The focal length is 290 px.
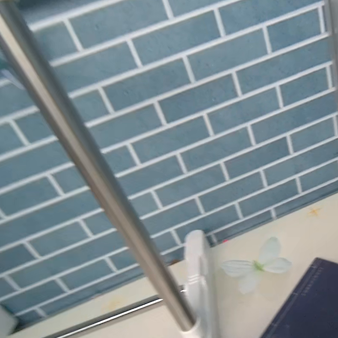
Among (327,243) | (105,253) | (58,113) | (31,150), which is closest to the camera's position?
(58,113)

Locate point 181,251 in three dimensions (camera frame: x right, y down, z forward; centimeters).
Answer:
(2.7, 15.0, 56.5)

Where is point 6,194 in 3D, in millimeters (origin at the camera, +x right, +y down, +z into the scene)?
(-236, 40, 526)

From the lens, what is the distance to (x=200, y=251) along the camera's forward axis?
462 mm

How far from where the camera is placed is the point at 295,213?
49.1 centimetres

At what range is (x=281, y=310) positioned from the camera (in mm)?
346

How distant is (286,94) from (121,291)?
1.417ft

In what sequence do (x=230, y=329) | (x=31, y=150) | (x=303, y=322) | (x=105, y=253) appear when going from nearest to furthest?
(x=303, y=322) → (x=230, y=329) → (x=31, y=150) → (x=105, y=253)

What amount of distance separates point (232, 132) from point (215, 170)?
0.226ft

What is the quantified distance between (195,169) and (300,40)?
0.848 ft

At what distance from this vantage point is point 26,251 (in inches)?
22.21

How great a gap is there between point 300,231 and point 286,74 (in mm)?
247

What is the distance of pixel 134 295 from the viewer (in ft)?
1.70

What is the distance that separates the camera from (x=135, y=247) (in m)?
0.29

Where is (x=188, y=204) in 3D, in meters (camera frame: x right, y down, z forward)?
(0.038, 0.061, 0.528)

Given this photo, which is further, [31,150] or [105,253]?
[105,253]

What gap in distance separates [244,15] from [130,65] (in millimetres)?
178

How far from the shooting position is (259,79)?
1.479 ft

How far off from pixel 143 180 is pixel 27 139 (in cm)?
16.9

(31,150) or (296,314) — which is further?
(31,150)

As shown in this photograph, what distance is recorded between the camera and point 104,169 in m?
0.27

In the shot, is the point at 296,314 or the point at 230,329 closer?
the point at 296,314

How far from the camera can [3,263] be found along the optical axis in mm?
571
